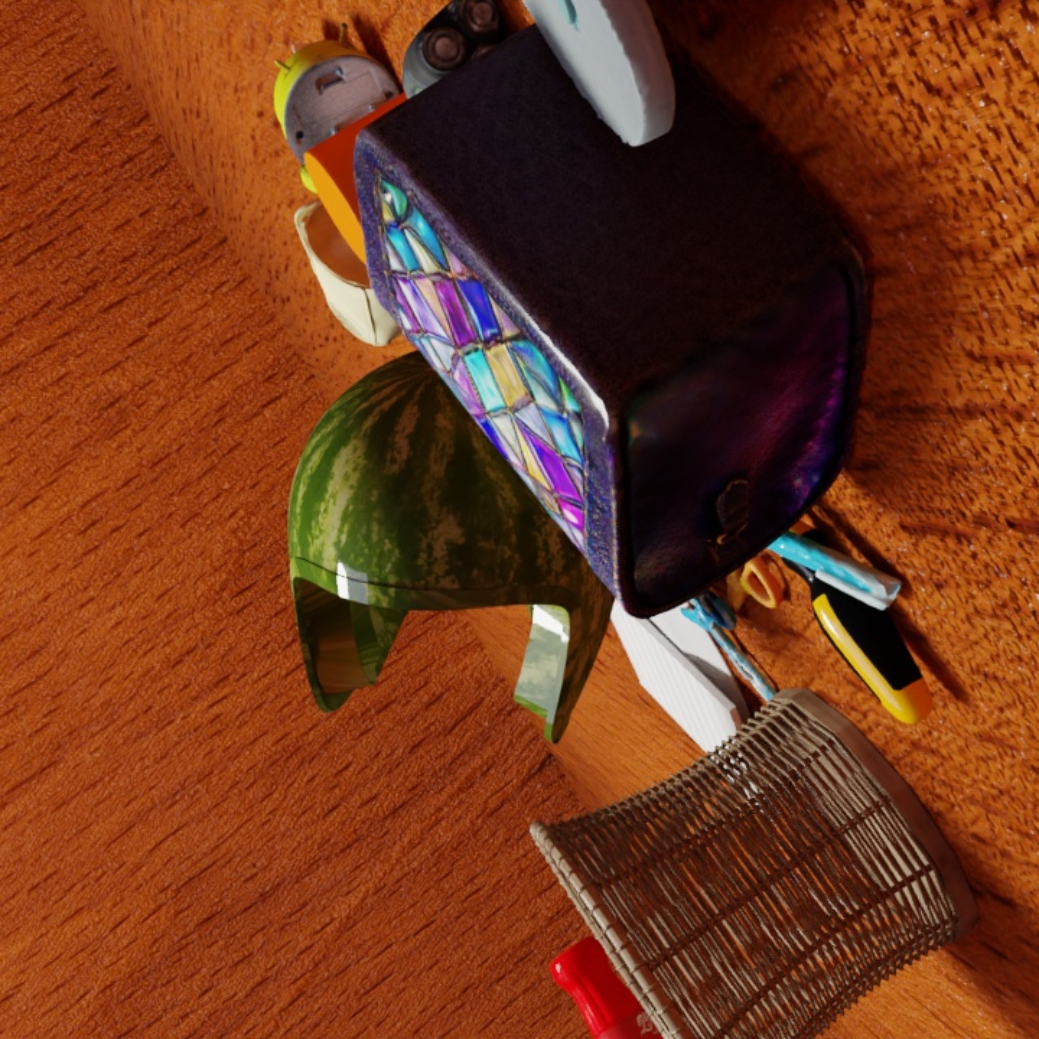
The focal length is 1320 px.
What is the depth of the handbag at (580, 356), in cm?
57.5
